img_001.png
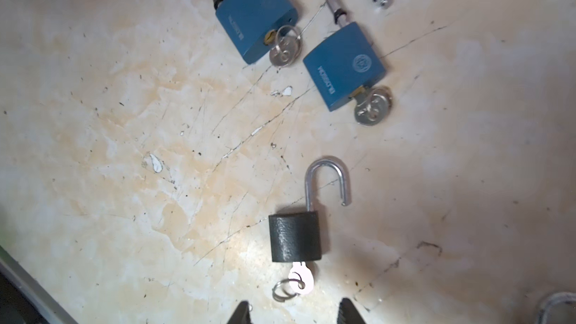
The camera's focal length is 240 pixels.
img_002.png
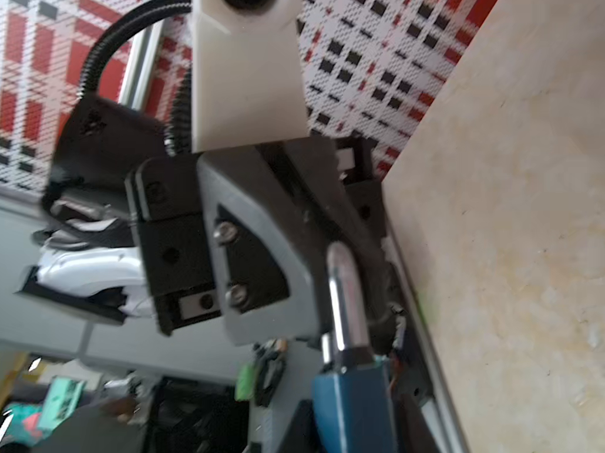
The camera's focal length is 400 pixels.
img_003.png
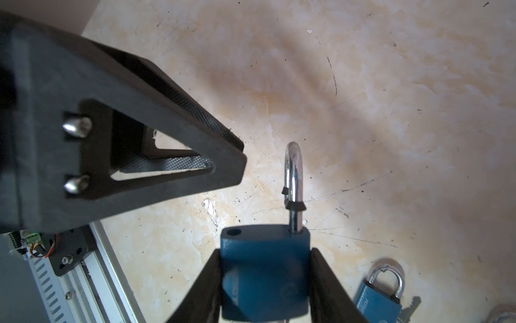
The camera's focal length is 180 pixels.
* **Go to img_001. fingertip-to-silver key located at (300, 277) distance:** 5.8 centimetres
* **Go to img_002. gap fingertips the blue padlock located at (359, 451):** 2.8 centimetres
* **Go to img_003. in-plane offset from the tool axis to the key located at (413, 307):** 15.7 centimetres right, then 12.3 centimetres down
